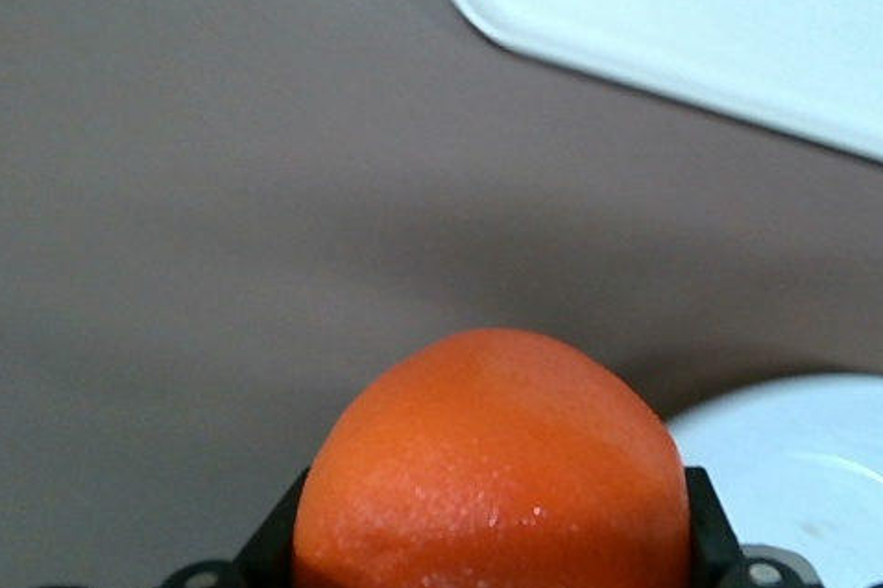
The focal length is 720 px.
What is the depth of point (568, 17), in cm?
24.3
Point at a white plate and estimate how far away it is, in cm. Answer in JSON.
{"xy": [878, 476], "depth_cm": 28.5}
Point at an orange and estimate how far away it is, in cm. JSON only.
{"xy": [492, 507], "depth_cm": 11.3}
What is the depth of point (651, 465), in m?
0.13
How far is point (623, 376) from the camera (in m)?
0.28
